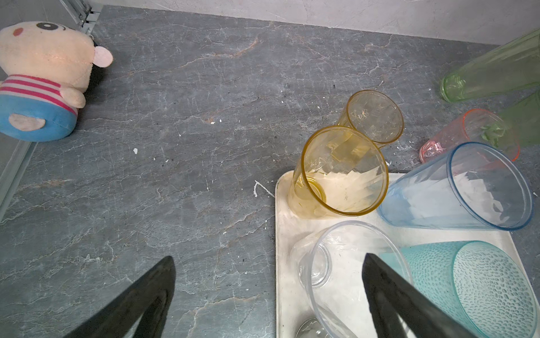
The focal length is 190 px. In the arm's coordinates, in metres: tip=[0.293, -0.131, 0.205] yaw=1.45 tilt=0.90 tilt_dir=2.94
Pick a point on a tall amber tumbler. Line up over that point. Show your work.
Tall amber tumbler: pixel (336, 144)
Going straight down, the gripper lands at: (255, 259)
Offset right in the image ≈ 0.082 m
Offset up in the image ≈ 0.106 m
Image right, in the arm's axes = (cos(yaw), sin(yaw)) = (cos(1.45), sin(1.45)) = (0.121, 0.993)
Image up, in the arm's axes = (-sin(yaw), cos(yaw)) = (-0.993, 0.121)
Move = offset right × image right + offset up × image up = 0.082 × (0.121, 0.993) + 0.106 × (-0.993, 0.121) = (-0.095, 0.094) m
New position = tip + move = (0.293, -0.131) + (-0.095, 0.094) = (0.198, -0.037) m
Distance to move = √((-0.095)² + 0.094²) = 0.134 m
Already lined up (within 0.02 m)? 0.134 ≥ 0.02, so no
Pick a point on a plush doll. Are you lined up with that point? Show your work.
Plush doll: pixel (49, 55)
Going straight down, the gripper lands at: (255, 259)
Offset right in the image ≈ -0.297 m
Offset up in the image ≈ 0.246 m
Image right, in the arm's axes = (cos(yaw), sin(yaw)) = (cos(1.45), sin(1.45)) = (0.121, 0.993)
Image up, in the arm's axes = (-sin(yaw), cos(yaw)) = (-0.993, 0.121)
Move = offset right × image right + offset up × image up = -0.297 × (0.121, 0.993) + 0.246 × (-0.993, 0.121) = (-0.280, -0.265) m
New position = tip + move = (0.293, -0.131) + (-0.280, -0.265) = (0.013, -0.396) m
Distance to move = √((-0.280)² + (-0.265)²) = 0.386 m
Lined up (within 0.02 m)? 0.386 ≥ 0.02, so no
